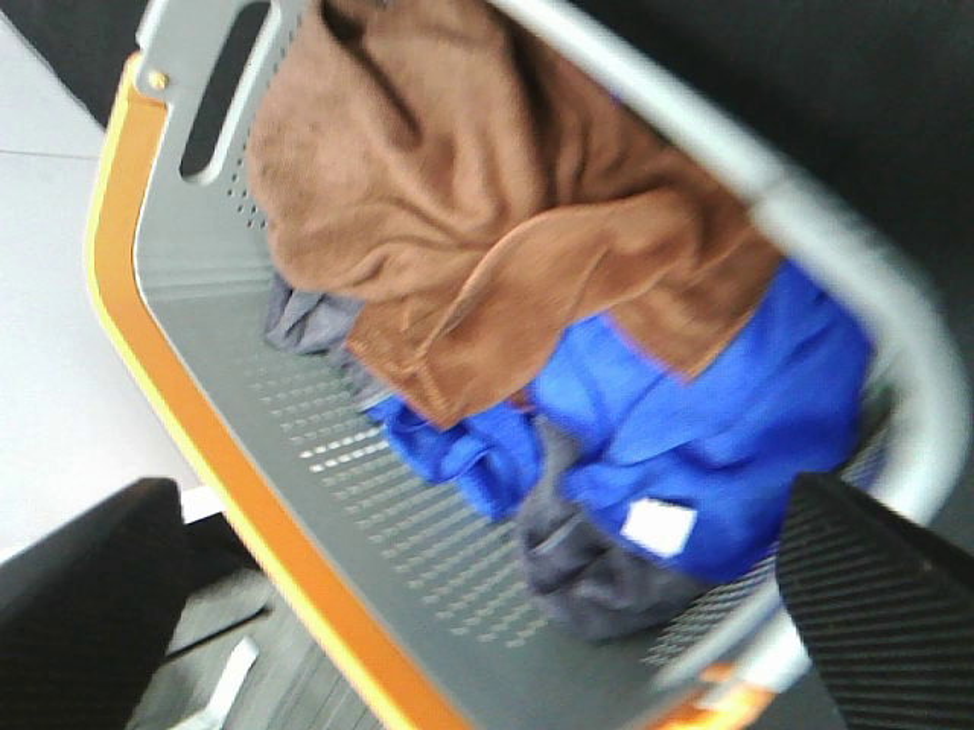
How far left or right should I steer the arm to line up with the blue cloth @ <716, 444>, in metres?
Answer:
Roughly 0.10 meters to the right for the blue cloth @ <716, 444>.
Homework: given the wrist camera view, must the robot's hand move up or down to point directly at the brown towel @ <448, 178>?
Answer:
Up, in its own frame.
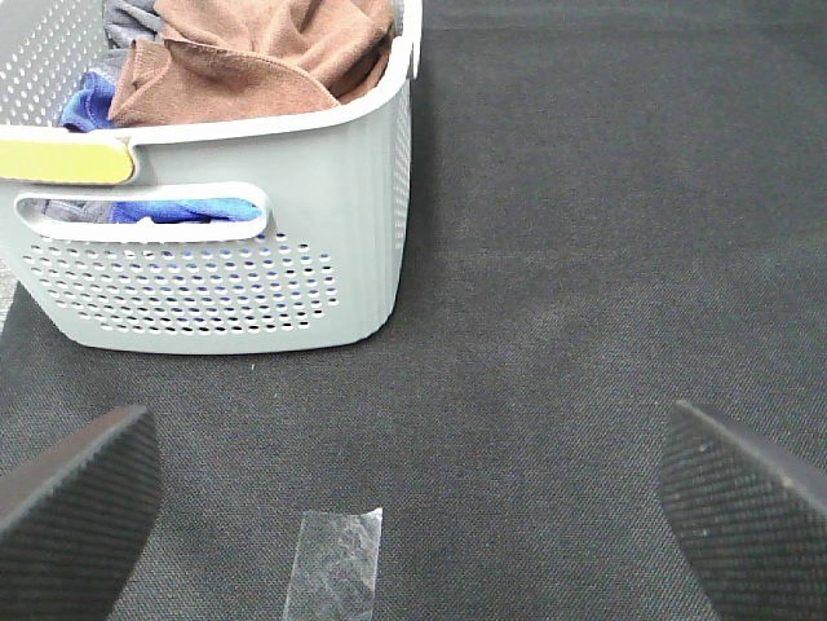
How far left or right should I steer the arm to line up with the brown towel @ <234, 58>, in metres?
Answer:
Roughly 0.12 meters to the left for the brown towel.
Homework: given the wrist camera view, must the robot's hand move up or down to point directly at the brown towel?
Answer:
Up, in its own frame.
